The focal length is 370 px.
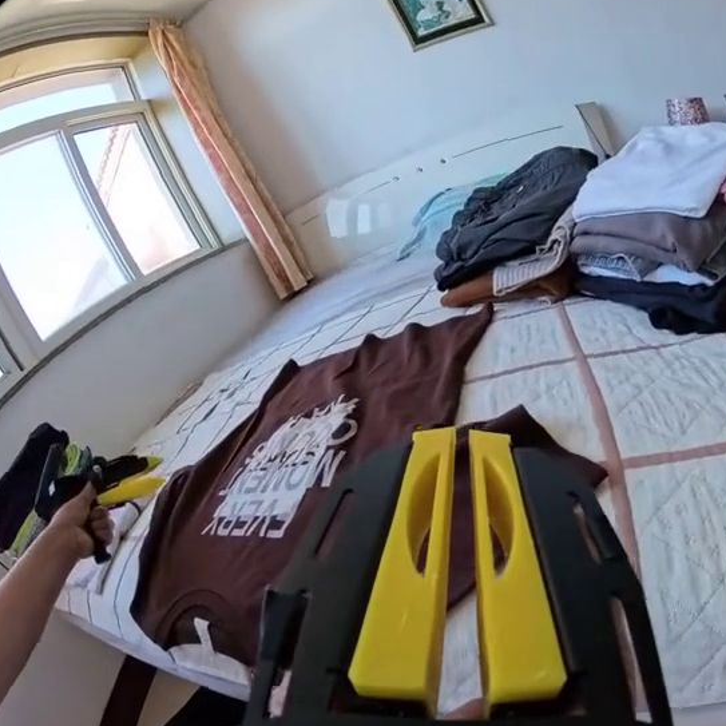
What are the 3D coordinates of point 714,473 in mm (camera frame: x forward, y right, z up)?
(152, 209, -52)

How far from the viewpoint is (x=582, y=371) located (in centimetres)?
32.3

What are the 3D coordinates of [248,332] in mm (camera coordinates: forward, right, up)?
(1878, -560, 167)

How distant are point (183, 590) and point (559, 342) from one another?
50.1 cm

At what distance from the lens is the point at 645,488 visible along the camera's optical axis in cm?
17.5

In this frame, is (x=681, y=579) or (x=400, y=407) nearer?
(x=681, y=579)

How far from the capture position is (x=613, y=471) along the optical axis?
200 millimetres

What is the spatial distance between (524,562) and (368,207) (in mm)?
2178

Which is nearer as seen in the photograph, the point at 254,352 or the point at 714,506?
the point at 714,506

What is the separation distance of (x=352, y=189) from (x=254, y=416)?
5.716 ft

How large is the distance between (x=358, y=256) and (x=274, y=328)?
2.705ft

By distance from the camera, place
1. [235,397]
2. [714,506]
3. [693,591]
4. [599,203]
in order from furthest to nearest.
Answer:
[235,397]
[599,203]
[714,506]
[693,591]

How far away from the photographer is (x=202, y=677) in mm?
310

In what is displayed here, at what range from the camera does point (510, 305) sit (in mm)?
573

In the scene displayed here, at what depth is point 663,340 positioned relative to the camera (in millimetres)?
308

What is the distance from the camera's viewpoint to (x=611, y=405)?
25.5cm

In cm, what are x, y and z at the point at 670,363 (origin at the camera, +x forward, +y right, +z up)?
(27.0, 27.2, 2.0)

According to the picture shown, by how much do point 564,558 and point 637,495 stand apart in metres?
0.17

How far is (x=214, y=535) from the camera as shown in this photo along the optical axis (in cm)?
39.0

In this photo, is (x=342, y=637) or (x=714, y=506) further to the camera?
(x=714, y=506)

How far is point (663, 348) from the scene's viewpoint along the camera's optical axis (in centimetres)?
29.5

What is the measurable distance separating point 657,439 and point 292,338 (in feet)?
3.50

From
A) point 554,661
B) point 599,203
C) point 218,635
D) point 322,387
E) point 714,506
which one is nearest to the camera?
point 554,661
